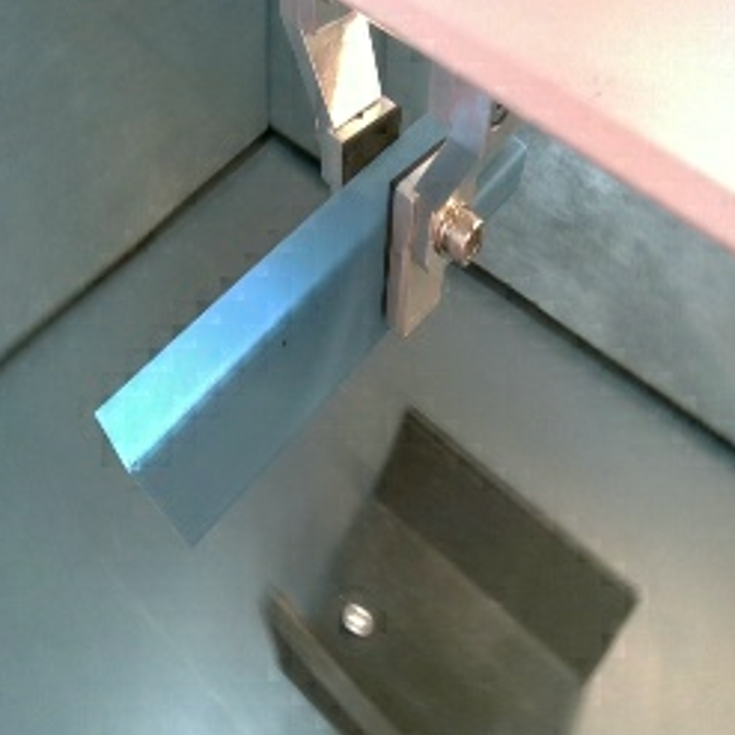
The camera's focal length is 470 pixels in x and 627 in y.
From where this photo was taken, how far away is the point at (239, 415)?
0.122 m
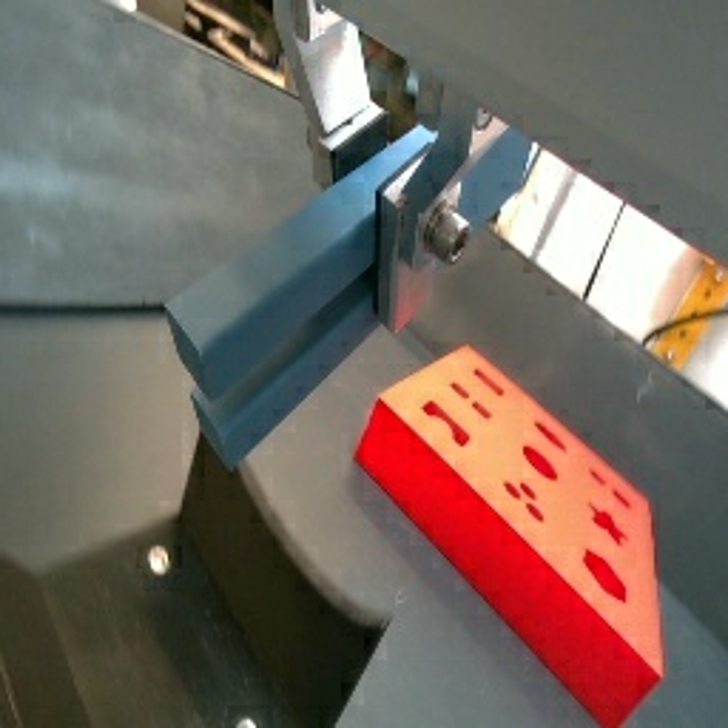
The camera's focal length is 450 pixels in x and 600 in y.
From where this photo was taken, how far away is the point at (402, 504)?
0.353 m
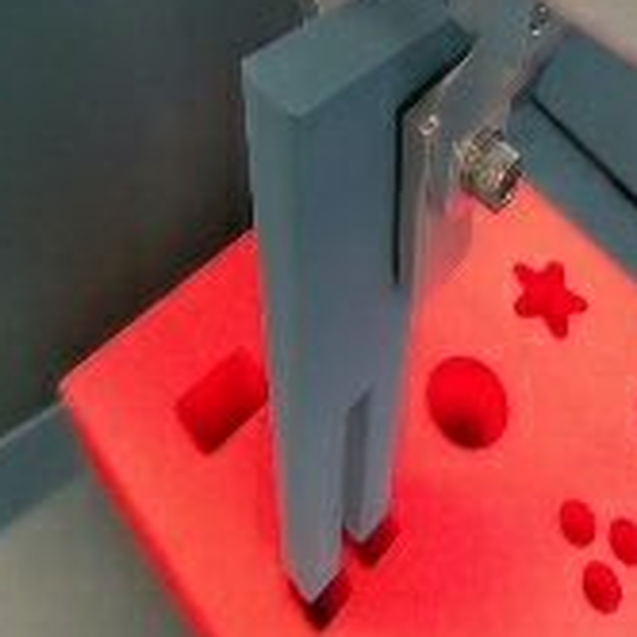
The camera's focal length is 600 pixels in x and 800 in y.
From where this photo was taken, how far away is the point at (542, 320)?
0.273 m
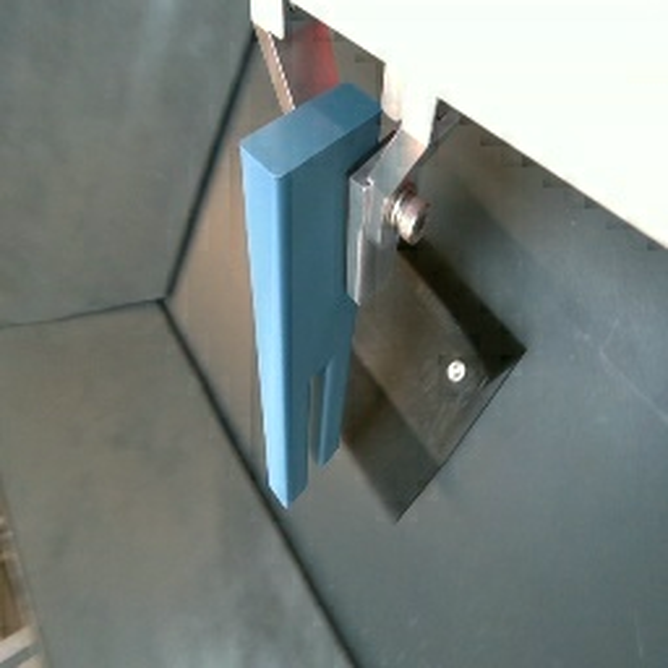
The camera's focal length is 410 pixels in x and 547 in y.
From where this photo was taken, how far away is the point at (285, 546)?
0.353 m
